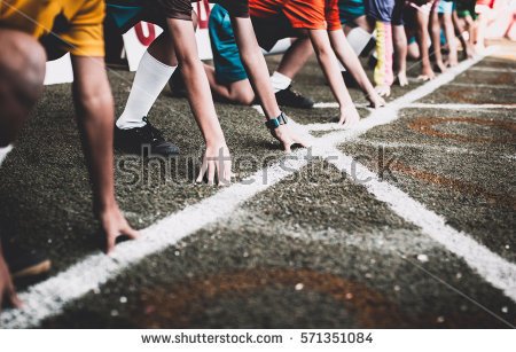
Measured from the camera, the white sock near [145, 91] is 273 cm away.
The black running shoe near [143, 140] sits 265 cm from the camera.
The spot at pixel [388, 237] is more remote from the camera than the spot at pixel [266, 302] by 28 cm.
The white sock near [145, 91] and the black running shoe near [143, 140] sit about 20 cm from each other.
